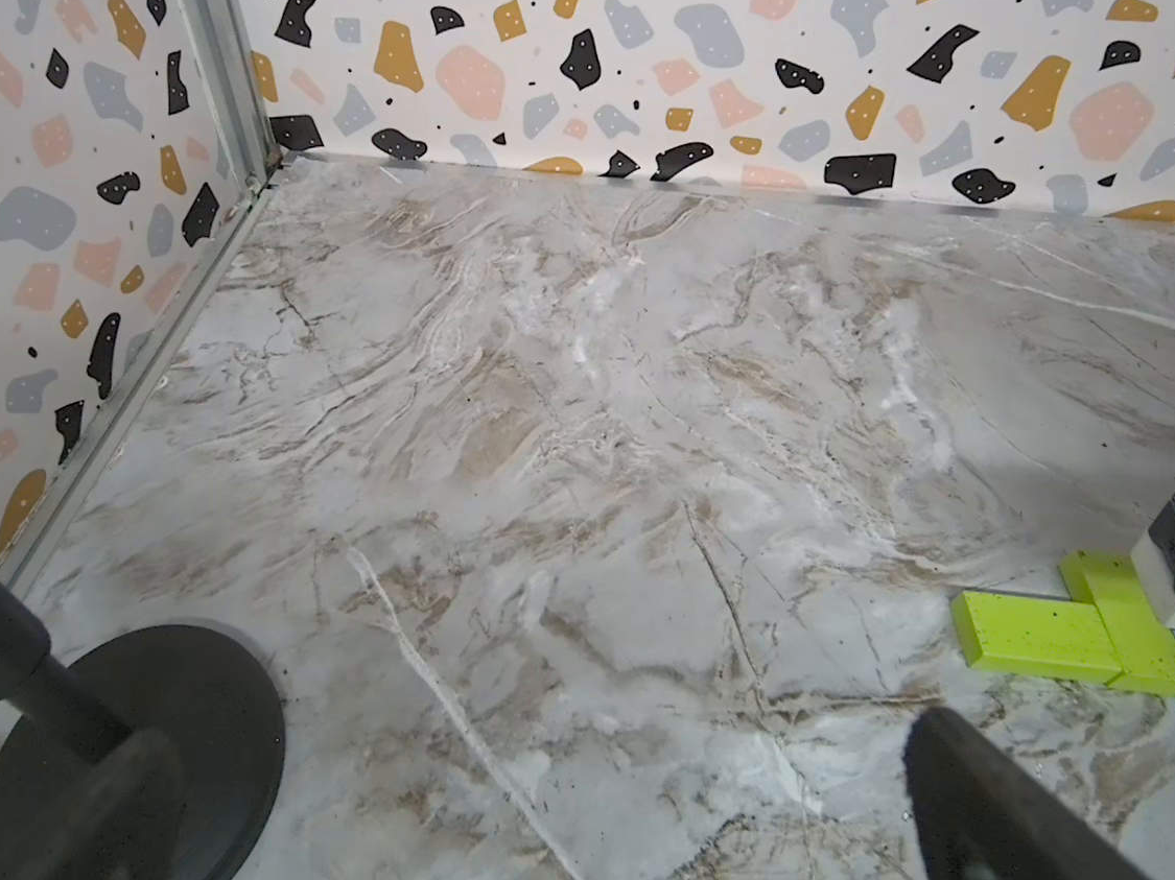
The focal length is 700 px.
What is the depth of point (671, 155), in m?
0.564
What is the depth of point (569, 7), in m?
0.502
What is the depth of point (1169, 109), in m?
0.502
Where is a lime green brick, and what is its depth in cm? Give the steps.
Position in the image: (1021, 636)
Endpoints: (1032, 674), (1041, 600)
Span in pixels = √((1041 - 1032)² + (674 - 600)²) = 75 px
Physical span ≈ 3.3 cm
Distance = focal length · physical span / span in pixels = 700 · 3.3 / 75 = 30.8 cm
